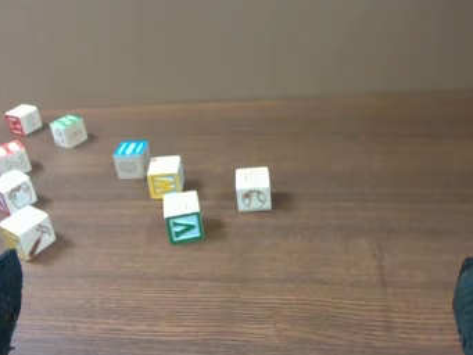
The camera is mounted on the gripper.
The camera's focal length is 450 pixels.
To nest the green-faced cube seen at x=182, y=217 onto the small wooden cube seen at x=25, y=228, which horizontal direction must the green-faced cube seen at x=182, y=217 move as the camera sees it: left or right?
left
From the camera's view, which side of the green-faced cube seen at x=182, y=217 faces away from the small wooden cube seen at x=25, y=228, right or left, so a sideways reach there won't hit the small wooden cube seen at x=25, y=228?
right
